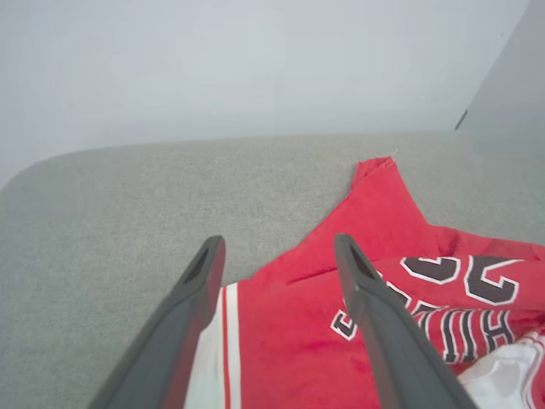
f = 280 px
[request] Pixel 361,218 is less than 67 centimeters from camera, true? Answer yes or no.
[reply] yes
